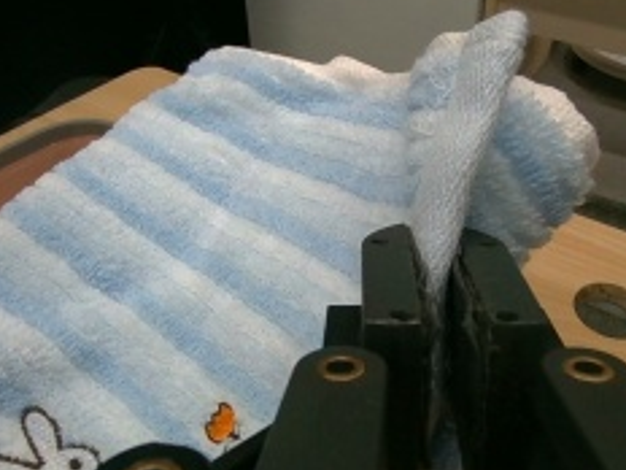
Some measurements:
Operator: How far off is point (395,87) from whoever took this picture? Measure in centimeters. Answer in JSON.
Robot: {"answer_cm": 17.5}
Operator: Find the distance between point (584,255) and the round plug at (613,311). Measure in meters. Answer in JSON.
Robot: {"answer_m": 0.055}
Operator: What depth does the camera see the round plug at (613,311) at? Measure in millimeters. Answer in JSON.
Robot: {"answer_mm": 369}
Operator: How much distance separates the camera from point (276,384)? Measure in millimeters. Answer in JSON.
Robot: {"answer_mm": 124}
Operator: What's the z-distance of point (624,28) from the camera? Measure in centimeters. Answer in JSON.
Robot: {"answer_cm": 119.1}
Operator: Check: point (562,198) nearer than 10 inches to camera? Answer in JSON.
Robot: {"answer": true}
